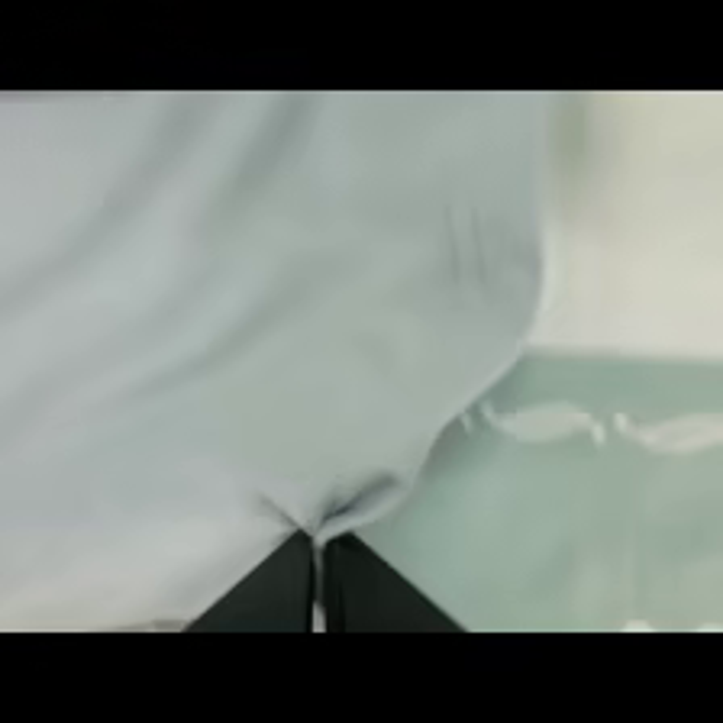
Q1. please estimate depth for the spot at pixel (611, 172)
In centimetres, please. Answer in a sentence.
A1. The depth of the spot at pixel (611, 172) is 17.2 cm.

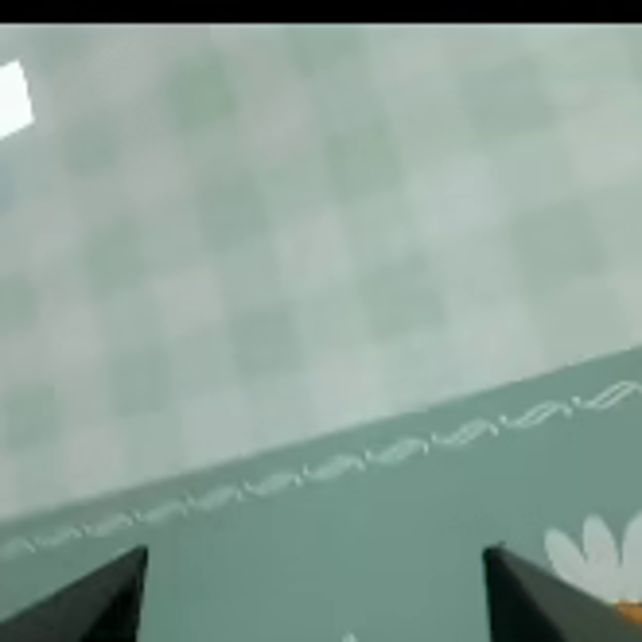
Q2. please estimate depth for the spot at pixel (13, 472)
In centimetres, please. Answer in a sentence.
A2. The depth of the spot at pixel (13, 472) is 53.1 cm.

